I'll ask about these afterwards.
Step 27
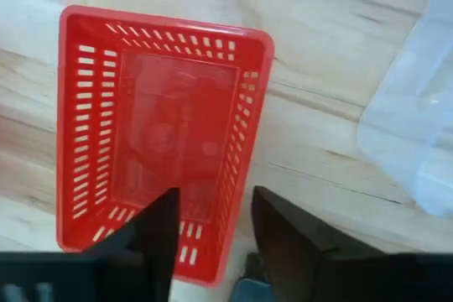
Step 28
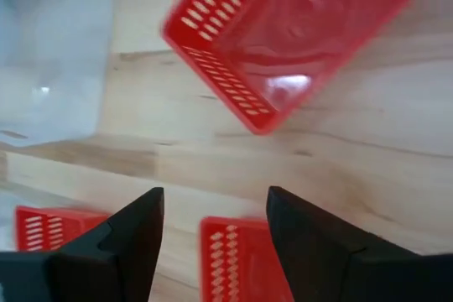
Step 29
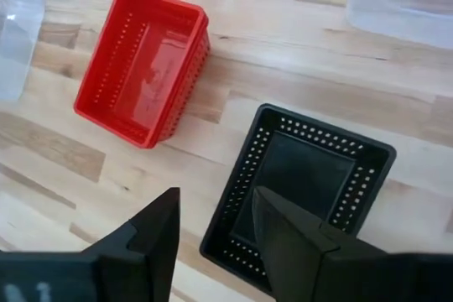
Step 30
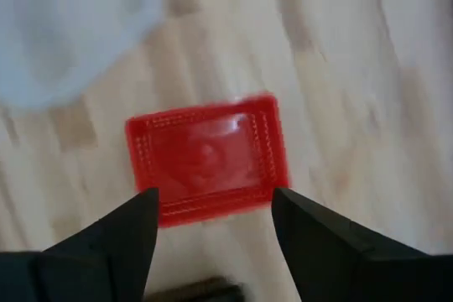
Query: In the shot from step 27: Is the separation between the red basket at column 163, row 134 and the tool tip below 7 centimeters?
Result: no
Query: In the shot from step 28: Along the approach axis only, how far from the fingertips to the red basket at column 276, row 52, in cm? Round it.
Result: approx. 16 centimeters
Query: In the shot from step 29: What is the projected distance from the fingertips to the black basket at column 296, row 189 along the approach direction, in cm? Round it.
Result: approx. 17 centimeters
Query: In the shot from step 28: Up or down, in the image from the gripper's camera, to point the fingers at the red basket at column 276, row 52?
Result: up
